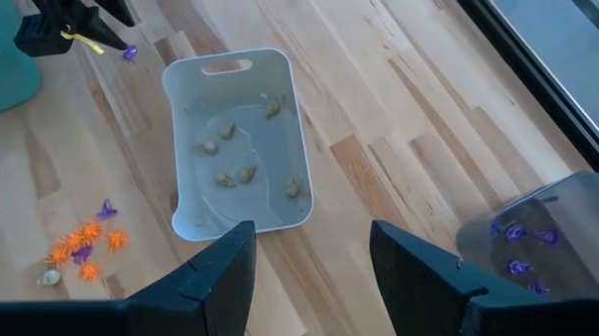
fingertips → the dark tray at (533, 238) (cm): 39.4
